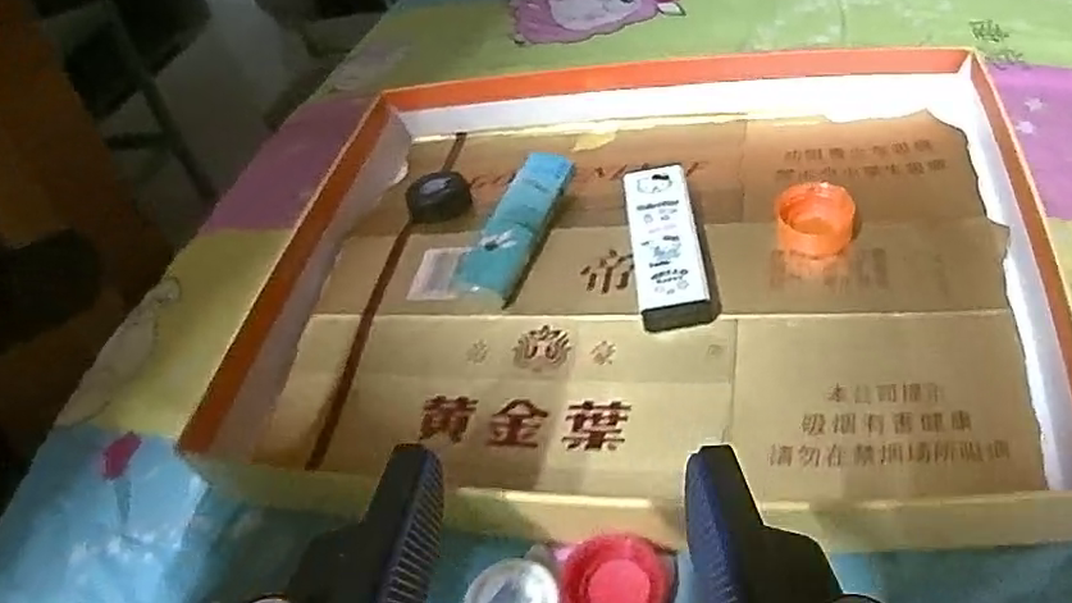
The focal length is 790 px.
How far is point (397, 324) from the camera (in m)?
0.313
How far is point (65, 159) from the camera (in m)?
0.335
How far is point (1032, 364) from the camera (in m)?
0.233
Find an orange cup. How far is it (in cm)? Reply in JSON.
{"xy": [815, 213], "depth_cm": 29.0}
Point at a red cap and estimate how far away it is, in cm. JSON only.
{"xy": [616, 578], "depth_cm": 21.5}
